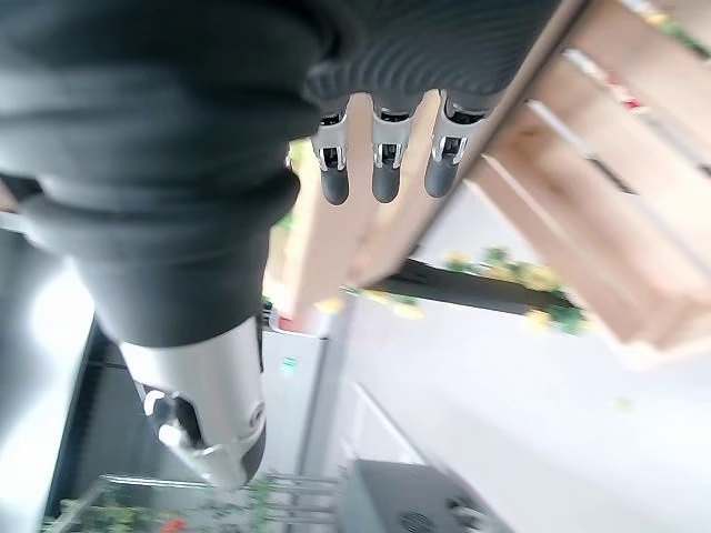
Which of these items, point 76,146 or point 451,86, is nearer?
point 76,146

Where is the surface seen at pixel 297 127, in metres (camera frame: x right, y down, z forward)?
(-0.006, -0.024, 0.054)

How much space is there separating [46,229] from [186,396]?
0.132ft

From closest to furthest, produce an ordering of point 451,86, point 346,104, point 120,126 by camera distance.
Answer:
point 120,126, point 451,86, point 346,104

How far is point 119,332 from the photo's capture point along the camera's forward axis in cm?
6.7

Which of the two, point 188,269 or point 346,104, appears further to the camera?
point 346,104

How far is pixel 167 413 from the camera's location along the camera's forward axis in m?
0.076

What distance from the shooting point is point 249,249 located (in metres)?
0.062

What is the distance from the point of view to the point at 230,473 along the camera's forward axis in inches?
3.49

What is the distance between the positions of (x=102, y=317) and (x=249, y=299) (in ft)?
0.088

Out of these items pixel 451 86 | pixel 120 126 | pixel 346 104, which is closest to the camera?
pixel 120 126

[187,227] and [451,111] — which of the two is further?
[451,111]

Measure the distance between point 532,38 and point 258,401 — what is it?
0.100 meters

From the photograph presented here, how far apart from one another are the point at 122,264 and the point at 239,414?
0.044 meters

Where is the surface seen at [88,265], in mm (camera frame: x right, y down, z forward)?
(-41, -3, 57)

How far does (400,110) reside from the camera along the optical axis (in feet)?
0.430

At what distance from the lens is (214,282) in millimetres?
63

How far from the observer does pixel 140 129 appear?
0.045 meters

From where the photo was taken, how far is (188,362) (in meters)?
0.070

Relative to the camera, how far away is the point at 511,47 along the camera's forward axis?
0.070 metres

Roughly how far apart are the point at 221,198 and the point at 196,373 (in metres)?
0.038

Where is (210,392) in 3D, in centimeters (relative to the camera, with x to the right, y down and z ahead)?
(-2.7, 2.3, 7.5)
